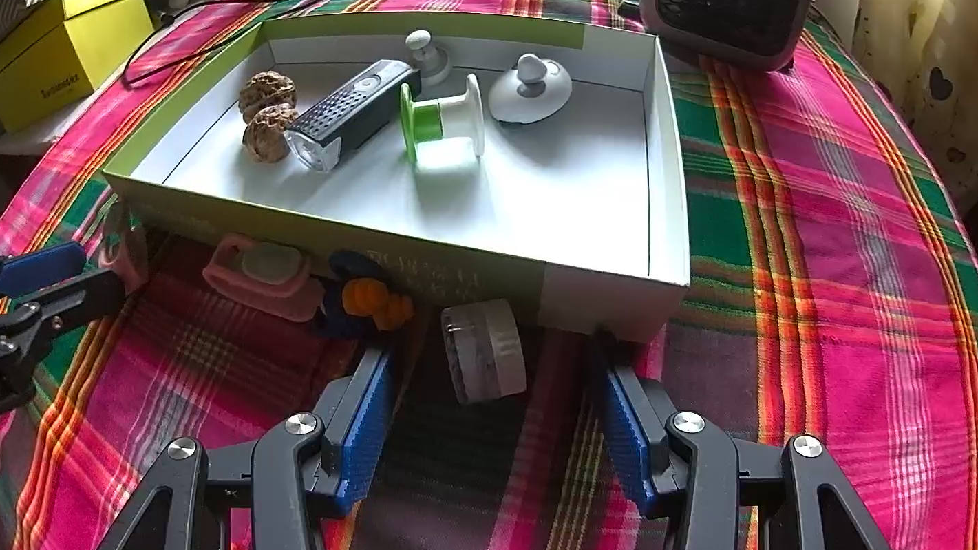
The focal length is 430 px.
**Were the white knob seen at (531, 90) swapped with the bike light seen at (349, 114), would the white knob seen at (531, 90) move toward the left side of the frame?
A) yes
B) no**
A) yes

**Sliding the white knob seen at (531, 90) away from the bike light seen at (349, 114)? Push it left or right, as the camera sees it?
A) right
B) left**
A) right

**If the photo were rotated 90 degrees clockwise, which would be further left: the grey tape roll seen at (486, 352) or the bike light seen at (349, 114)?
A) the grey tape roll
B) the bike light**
A) the grey tape roll

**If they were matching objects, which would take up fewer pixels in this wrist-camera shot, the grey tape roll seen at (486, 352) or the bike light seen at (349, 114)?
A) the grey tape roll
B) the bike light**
B) the bike light

